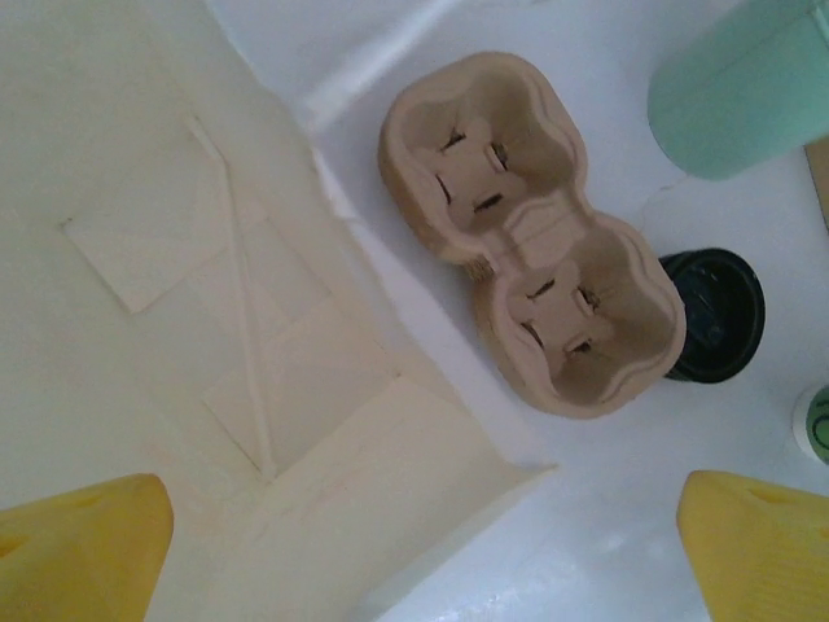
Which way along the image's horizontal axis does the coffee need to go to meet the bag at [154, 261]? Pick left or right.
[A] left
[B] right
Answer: [A]
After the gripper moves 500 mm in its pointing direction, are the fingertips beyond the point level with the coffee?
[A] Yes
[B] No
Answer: [A]
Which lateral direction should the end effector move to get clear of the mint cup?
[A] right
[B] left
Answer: [B]
